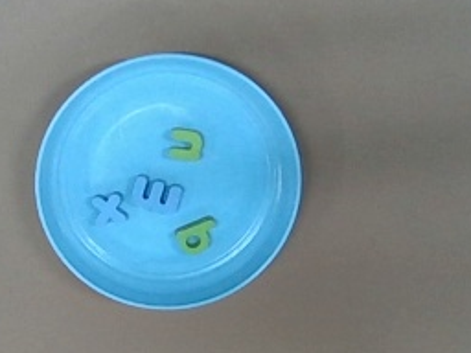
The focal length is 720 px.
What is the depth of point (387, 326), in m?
0.616
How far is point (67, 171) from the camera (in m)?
0.544
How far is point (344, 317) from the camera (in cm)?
61.0
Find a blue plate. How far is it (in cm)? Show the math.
Position in the image: (240, 116)
Edges: (76, 274), (261, 89)
Size in pixels = √((261 − 76)² + (274 − 89)²) = 262 px
True size ≈ 20.0 cm
Depth = focal length × true size / size in pixels = 720 × 20.0 / 262 = 55.0 cm
